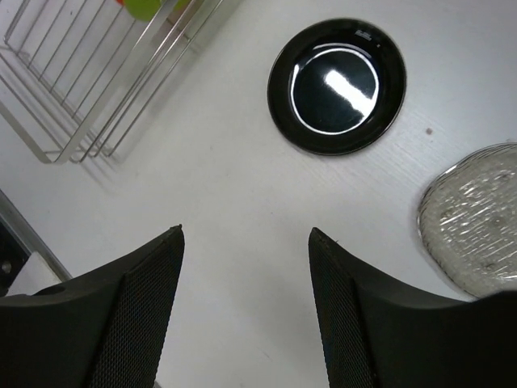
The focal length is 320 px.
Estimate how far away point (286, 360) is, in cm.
39.3
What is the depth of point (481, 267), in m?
0.320
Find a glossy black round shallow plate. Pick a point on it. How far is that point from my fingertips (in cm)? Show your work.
Where the fingertips would meet: at (245, 234), depth: about 14.9 cm
Glossy black round shallow plate: at (336, 89), depth: about 36.0 cm
Forward = object depth - fingertip depth = 36.0 - 14.9 = 21.1 cm
Right of the fingertips: about 9.5 cm
Down from the fingertips: about -14.2 cm
Total distance = sqrt(forward^2 + right^2 + down^2) = sqrt(21.1^2 + 9.5^2 + (-14.2)^2) = 27.1 cm
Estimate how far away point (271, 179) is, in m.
0.392
